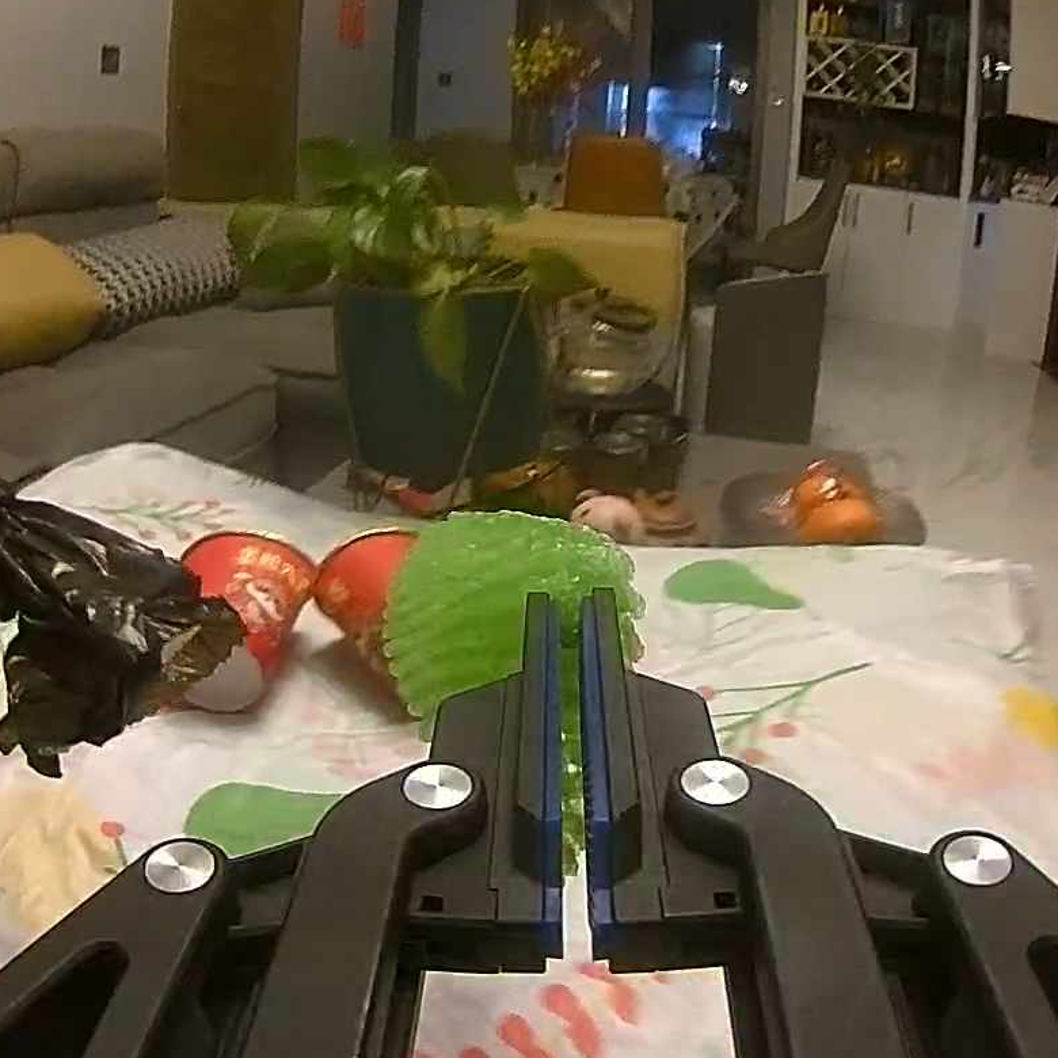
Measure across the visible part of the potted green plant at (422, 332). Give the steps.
True span: about 27.6 cm
Opposite edges: (237, 211), (544, 412)
Apparent span = sqrt((544 - 237)^2 + (412 - 211)^2) = 367 px
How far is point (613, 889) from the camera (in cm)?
7.1
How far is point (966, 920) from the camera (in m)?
0.057
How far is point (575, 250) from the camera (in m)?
2.078
